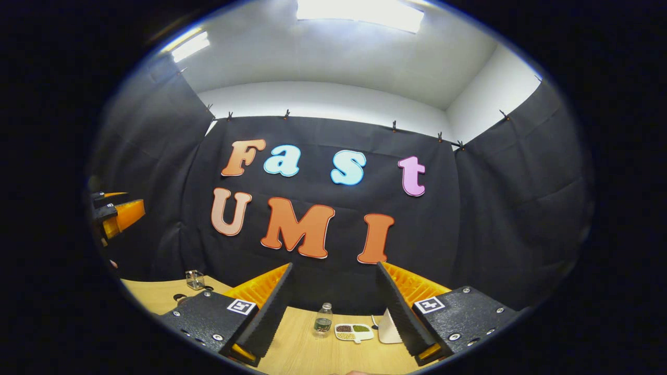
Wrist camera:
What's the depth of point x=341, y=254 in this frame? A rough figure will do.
About 30 in.

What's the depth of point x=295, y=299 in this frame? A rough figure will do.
About 28 in.

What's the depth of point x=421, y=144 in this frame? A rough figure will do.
About 35 in.

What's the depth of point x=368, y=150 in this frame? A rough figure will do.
About 35 in.

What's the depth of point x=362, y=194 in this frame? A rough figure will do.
About 32 in.

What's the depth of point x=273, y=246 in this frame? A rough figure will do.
About 31 in.

